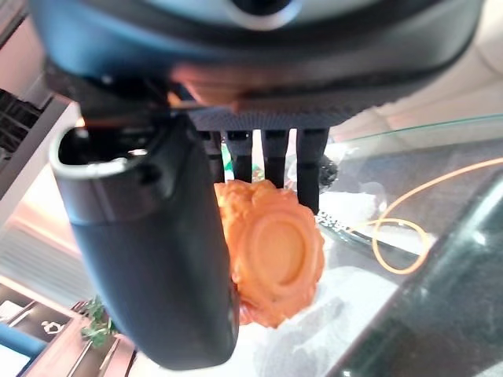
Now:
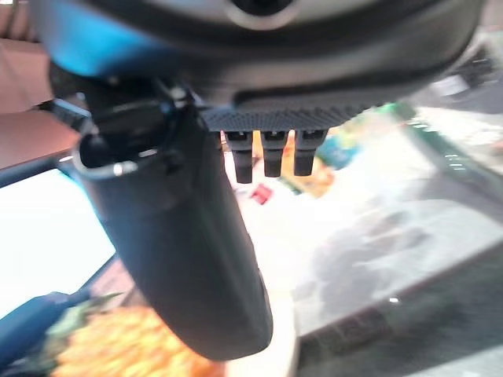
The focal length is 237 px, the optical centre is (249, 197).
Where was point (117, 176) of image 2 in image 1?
moved
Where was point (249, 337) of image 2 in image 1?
on the gripper
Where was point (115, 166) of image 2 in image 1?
moved
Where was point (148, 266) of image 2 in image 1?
on the gripper
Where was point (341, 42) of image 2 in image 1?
on the gripper
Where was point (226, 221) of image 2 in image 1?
on the gripper
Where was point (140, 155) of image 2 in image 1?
on the gripper
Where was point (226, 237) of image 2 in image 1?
on the gripper
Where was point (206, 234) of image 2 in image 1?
on the gripper
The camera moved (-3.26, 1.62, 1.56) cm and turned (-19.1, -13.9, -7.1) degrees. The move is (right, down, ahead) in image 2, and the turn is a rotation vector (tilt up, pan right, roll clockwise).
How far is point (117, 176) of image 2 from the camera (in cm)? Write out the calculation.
Match in image 1: it moved, so can't triangulate
Depth ≈ 5.3 cm
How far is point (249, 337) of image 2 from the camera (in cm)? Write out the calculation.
Match in image 1: it moves with the camera, so can't triangulate
Depth ≈ 10.0 cm
